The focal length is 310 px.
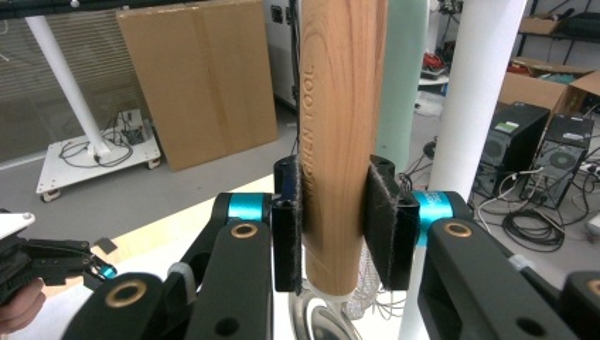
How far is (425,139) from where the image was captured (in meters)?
2.02

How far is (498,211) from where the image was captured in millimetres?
1414

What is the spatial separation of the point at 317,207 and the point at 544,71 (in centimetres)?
273.4

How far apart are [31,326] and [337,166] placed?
0.58 meters

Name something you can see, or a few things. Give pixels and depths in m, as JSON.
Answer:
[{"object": "wooden handle", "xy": [340, 128], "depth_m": 0.085}]

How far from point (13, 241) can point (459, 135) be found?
374 millimetres

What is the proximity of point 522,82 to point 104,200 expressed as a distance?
2699mm

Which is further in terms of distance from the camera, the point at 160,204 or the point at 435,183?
the point at 160,204

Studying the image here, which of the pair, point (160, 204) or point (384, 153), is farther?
point (160, 204)

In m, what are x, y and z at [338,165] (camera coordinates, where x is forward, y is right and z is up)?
(0.087, 0.011, 0.001)

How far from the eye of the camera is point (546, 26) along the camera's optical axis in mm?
2253

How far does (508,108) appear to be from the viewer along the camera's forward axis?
1.51 meters

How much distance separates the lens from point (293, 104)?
2.30m

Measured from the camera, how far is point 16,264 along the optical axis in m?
0.29

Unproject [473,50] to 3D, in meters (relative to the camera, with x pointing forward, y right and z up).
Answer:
(0.108, 0.061, 0.042)

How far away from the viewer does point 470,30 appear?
0.349ft

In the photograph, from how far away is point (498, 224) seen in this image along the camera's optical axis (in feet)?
4.45

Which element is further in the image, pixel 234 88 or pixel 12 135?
pixel 12 135
